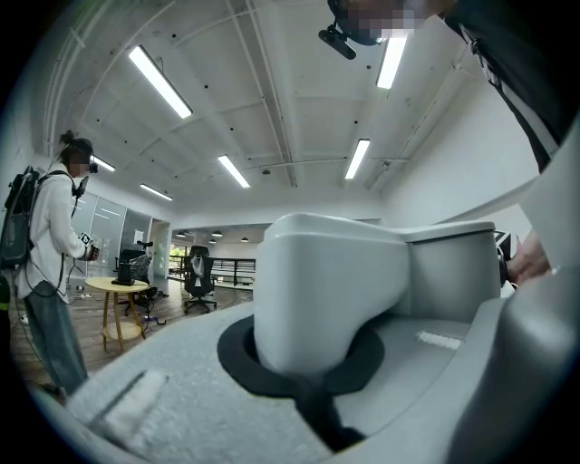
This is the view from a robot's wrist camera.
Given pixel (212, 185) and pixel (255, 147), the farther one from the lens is pixel (212, 185).
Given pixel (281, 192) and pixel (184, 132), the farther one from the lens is pixel (281, 192).
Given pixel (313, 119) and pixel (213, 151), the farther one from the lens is pixel (213, 151).
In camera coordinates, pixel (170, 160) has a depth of 2.88 metres.
